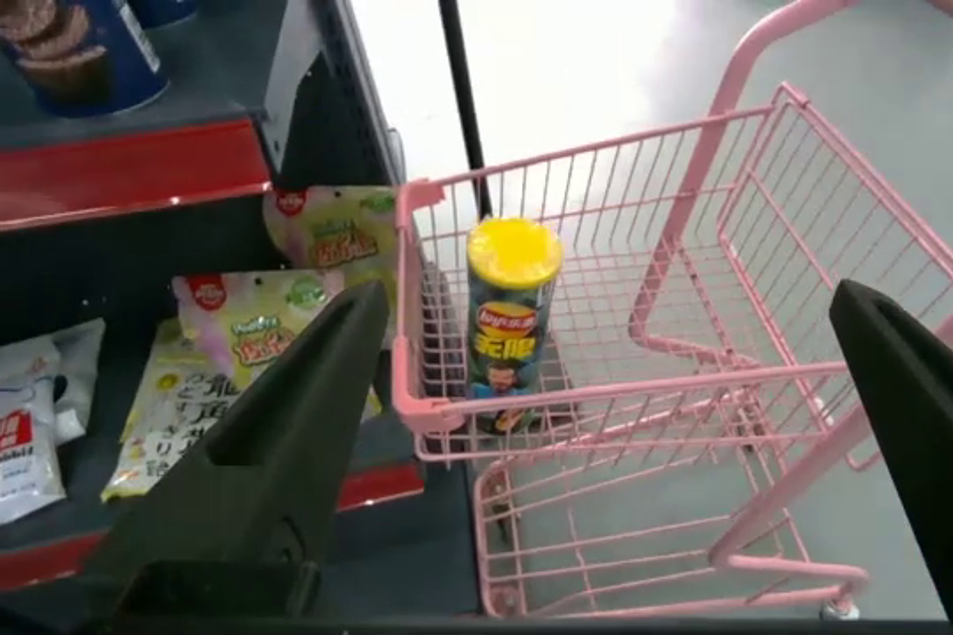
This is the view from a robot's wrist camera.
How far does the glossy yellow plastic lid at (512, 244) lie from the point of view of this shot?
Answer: That's 0.411 meters.
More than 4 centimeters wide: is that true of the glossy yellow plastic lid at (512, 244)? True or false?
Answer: True.
